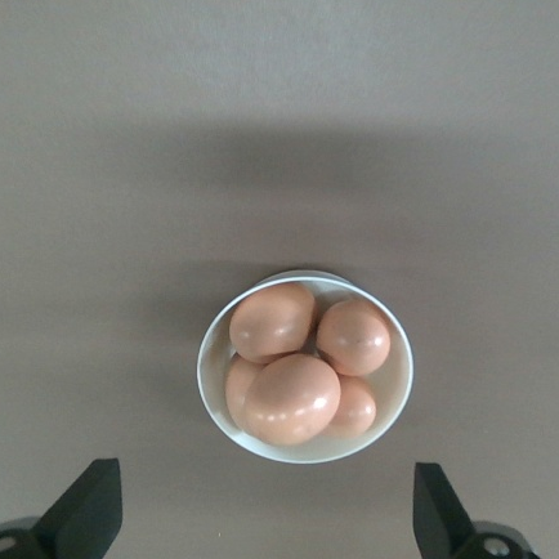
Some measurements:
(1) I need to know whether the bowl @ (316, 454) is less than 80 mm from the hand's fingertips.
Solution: no
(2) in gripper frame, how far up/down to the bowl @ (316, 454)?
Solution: down 52 mm
